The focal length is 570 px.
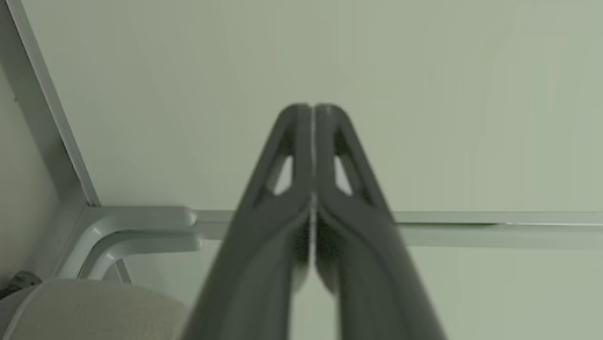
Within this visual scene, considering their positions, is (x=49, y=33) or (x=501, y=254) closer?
(x=49, y=33)

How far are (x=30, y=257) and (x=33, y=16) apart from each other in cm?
40.0

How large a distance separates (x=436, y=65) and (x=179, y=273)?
1.977 feet

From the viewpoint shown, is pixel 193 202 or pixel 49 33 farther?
pixel 193 202

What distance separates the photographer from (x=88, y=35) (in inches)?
29.58

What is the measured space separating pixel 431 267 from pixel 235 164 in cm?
38.2

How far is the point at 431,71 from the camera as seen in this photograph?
2.477ft

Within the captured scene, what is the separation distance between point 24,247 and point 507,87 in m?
0.774

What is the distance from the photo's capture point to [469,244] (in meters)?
0.937

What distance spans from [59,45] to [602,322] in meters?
1.026

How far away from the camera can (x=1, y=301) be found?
78.8 cm

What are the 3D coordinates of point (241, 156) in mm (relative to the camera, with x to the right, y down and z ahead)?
(-90, -24, 871)

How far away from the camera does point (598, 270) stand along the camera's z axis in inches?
37.56

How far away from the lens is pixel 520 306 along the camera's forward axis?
1.030 m

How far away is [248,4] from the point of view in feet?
2.331

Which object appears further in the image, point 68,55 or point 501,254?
point 501,254

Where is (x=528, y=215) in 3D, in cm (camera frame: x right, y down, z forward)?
(36.0, 6.9, 90.0)

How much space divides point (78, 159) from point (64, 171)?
8.5 cm

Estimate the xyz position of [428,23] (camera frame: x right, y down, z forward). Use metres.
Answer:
(0.164, -0.189, 0.713)

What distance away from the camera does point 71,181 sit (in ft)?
3.211

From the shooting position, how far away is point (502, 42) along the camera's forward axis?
0.717 metres
